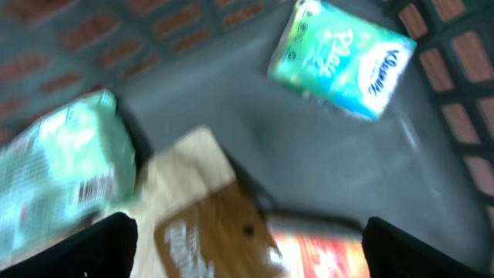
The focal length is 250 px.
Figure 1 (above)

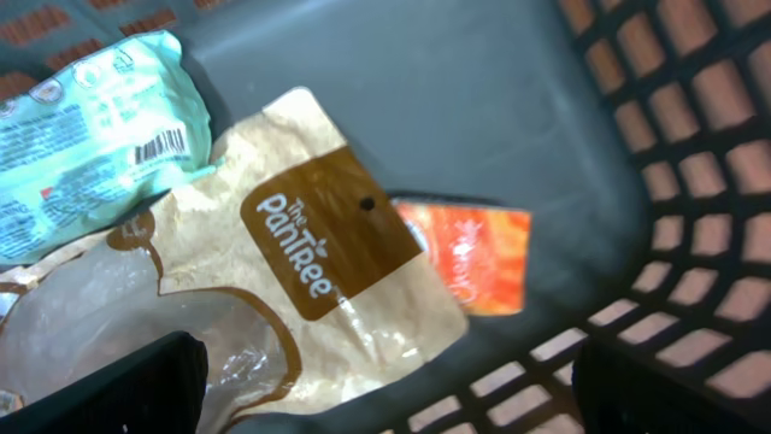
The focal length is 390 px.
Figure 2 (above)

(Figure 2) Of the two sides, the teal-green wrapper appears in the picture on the left.
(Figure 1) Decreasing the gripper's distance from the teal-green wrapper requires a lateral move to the right.
